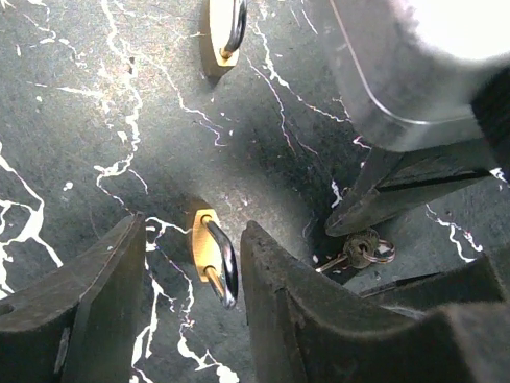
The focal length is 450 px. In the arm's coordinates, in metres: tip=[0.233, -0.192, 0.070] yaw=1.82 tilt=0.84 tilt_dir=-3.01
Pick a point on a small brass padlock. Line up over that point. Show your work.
Small brass padlock: at (225, 55)
Spot straight below the gripper: (175, 208)
Gap right in the image ~ 0.016 m
Gap up in the image ~ 0.062 m
Image right, in the arm's axes = (cos(yaw), sin(yaw)) = (cos(1.82), sin(1.82)) = (-0.247, 0.969)
Image up, in the arm's axes = (-sin(yaw), cos(yaw)) = (-0.969, -0.247)
Move = gap right * image right + gap up * image up = 0.016 * (-0.247, 0.969) + 0.062 * (-0.969, -0.247) = (-0.064, 0.000) m
Target = tip + move = (0.233, -0.192) + (-0.064, 0.000) = (0.169, -0.192) m
Distance to move = sqrt((-0.064)**2 + 0.000**2) = 0.064 m
Lined up to begin with (within 0.02 m)? 0.064 >= 0.02, so no
